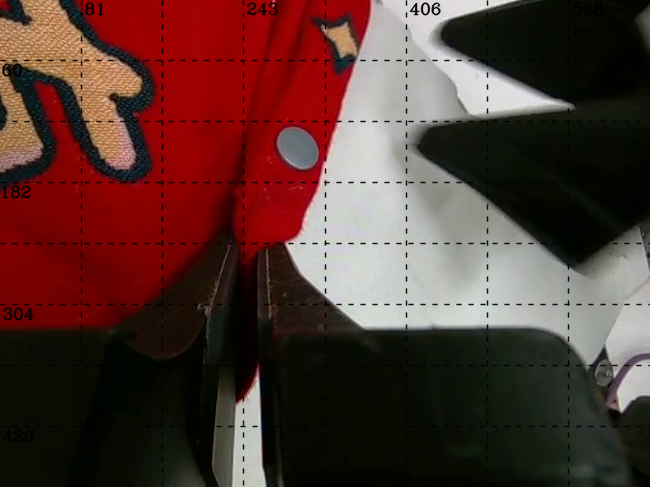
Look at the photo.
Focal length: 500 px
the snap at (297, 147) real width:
1.4 centimetres.
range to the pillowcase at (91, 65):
13.8 centimetres.
